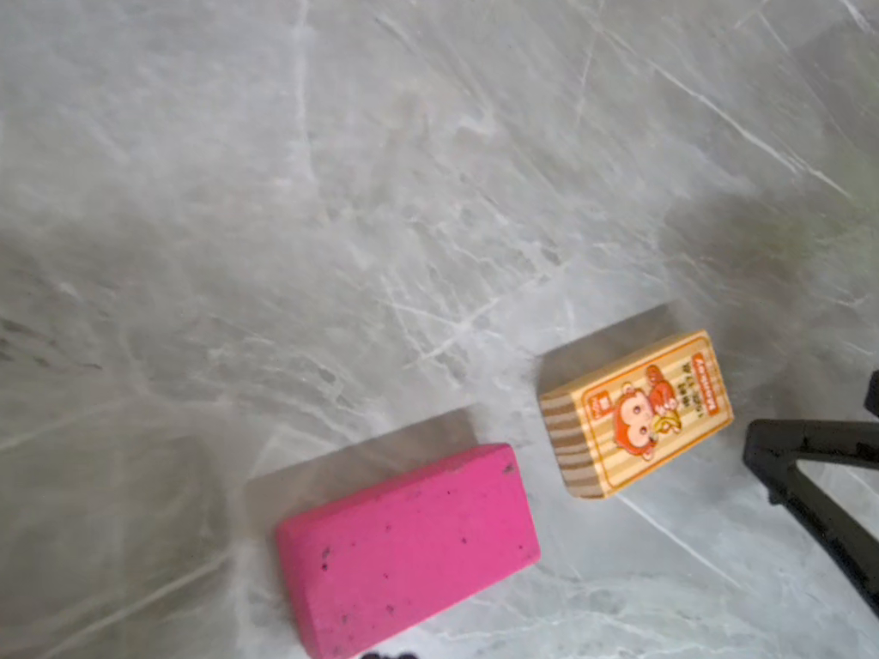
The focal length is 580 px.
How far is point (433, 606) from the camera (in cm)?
13.1
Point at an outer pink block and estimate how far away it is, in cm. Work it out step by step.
Location: (397, 551)
Opposite edges: (384, 483), (433, 614)
Apparent size = √((433 − 384)² + (614 − 483)²) = 140 px
Real size ≈ 3.0 cm
Distance from the camera = focal length × real size / apparent size = 580 × 3.0 / 140 = 12.4 cm
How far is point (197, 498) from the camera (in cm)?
12.7
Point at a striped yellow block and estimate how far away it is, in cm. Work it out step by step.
Location: (638, 411)
Opposite edges: (615, 363), (662, 464)
Apparent size = √((662 − 615)² + (464 − 363)²) = 111 px
Real size ≈ 3.1 cm
Distance from the camera = focal length × real size / apparent size = 580 × 3.1 / 111 = 16.2 cm
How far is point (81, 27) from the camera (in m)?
0.13
